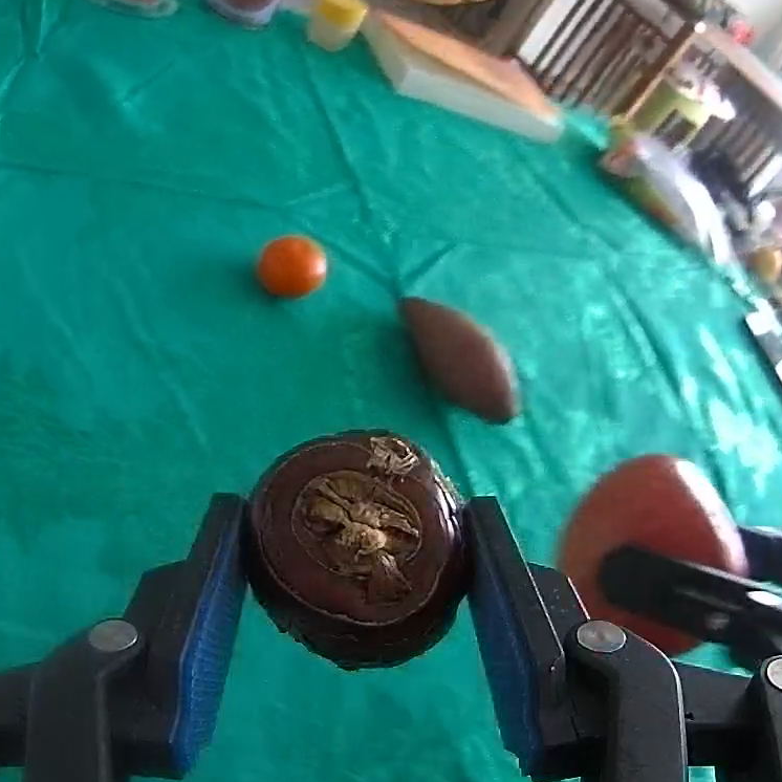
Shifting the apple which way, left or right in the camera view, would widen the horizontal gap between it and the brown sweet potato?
right

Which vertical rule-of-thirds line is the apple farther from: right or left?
left

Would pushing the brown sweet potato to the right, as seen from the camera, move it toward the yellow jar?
no

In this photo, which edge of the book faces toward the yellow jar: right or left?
left

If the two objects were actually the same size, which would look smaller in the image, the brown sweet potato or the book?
the book

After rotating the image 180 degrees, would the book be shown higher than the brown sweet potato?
no

